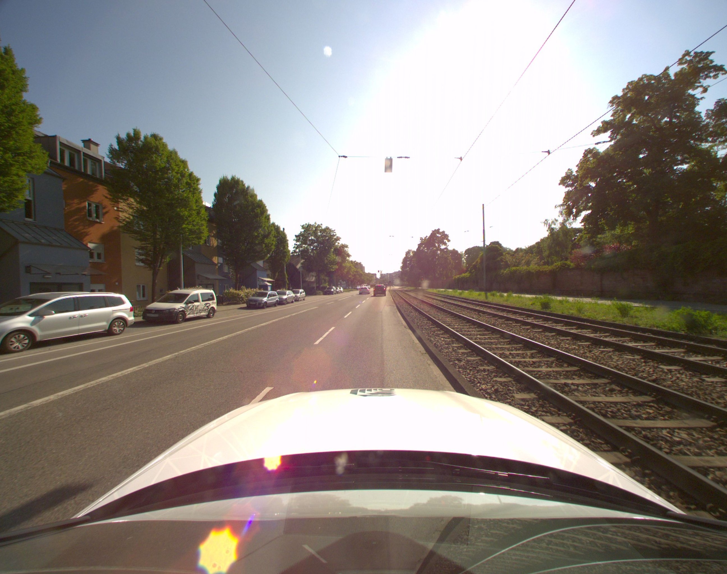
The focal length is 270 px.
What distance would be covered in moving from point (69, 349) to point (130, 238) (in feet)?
52.7

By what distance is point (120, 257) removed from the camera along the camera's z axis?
1972 centimetres

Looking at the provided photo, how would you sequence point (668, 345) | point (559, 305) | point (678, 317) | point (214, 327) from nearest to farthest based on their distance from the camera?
point (668, 345), point (678, 317), point (214, 327), point (559, 305)

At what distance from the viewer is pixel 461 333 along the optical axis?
8.61m

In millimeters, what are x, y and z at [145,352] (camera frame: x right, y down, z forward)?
(-5674, 1671, 6910)

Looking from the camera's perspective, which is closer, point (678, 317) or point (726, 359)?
point (726, 359)

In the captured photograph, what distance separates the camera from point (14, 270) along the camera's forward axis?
12.5 meters

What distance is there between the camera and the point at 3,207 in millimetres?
11094

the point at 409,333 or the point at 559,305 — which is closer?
the point at 409,333

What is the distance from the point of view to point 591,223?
62.4 ft

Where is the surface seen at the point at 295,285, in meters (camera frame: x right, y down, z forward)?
(-13.85, 0.09, 51.81)

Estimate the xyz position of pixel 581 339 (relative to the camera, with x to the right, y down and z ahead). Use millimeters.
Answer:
(5423, 1372, 6929)

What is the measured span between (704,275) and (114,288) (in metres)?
34.5

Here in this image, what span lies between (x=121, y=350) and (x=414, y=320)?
9.43m

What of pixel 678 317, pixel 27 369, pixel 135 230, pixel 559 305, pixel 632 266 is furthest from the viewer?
pixel 135 230

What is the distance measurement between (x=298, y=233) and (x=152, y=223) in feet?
125

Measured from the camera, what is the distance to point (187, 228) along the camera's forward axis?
1879cm

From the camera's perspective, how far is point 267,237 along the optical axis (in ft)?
100

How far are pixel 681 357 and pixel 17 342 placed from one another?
16.3 metres

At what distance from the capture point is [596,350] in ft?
19.3

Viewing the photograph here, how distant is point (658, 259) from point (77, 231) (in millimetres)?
33957

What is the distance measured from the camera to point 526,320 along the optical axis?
11055 mm

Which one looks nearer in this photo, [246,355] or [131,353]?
[246,355]
